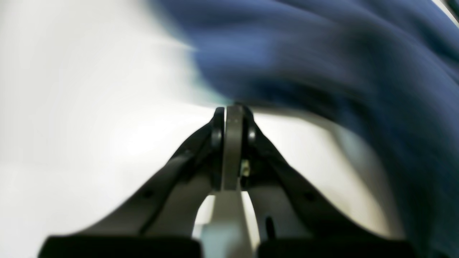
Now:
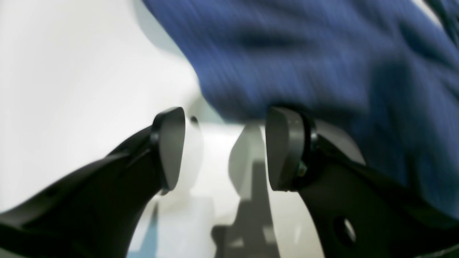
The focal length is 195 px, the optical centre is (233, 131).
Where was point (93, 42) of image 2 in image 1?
[118, 29]
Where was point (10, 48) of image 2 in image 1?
[53, 29]
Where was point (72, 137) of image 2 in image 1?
[86, 107]
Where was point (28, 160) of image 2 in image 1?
[47, 121]
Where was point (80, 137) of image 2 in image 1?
[92, 108]
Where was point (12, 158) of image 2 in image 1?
[35, 118]
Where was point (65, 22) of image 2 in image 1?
[100, 11]
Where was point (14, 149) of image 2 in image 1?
[38, 111]
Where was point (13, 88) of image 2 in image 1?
[48, 61]
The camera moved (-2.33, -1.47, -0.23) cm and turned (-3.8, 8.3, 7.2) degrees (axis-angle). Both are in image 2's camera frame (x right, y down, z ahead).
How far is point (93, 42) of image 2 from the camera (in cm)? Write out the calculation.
Same point in image 1: (118, 29)
Lens distortion: small
Corrected for the turn = (118, 29) rotated by (3.8, -8.3, -7.2) degrees = (55, 19)
Shift in x = 55 - 93 = -38 px
Pixels from centre = 55 - 233 = -178 px
Depth = (focal length · move right - pixels from centre · move ahead) / shift = (195 · (-2.33) - (-178) · (-0.23)) / (-38) = (-454.35 - 40.94) / (-38) = -495.29 / (-38) = 13.0 cm
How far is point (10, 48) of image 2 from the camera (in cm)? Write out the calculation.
Same point in image 1: (53, 29)
Lens distortion: too large to triangulate
Depth by eye ≈ 12.2 cm
